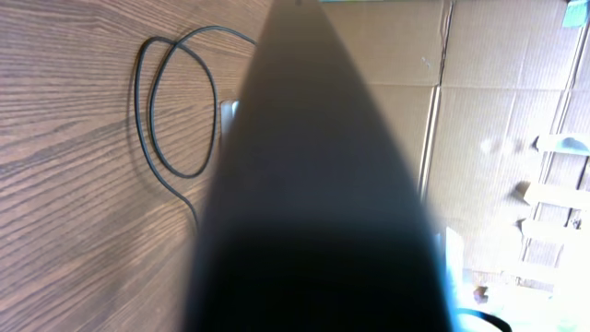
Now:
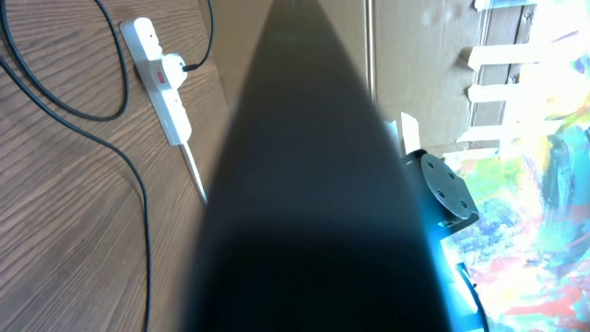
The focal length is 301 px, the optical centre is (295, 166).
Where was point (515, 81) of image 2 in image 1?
[576, 227]
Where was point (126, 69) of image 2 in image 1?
[214, 138]
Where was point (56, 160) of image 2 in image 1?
[144, 204]
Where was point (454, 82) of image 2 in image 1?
[508, 212]
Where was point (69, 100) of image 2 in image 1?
[169, 157]
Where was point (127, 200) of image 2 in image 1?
[180, 251]
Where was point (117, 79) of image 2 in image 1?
[206, 145]
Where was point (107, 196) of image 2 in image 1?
[166, 244]
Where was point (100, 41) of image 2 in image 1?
[204, 114]
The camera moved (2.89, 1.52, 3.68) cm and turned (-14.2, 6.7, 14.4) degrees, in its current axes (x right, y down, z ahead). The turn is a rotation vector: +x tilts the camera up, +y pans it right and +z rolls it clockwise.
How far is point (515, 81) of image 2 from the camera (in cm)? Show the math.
In image 1: (576, 227)
Lens distortion: small
Without the rotation = (576, 227) rotated by (14.2, -6.7, -14.4) degrees = (515, 89)
Shift in y = 89 - 81 = 8 px, too small to triangulate
Depth by eye ≈ 88.1 cm
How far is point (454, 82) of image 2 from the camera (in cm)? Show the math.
In image 1: (508, 212)
Lens distortion: small
Without the rotation = (508, 212) rotated by (14.2, -6.7, -14.4) degrees = (457, 90)
Shift in y = 90 - 82 = 8 px, too small to triangulate
Depth by eye ≈ 88.9 cm
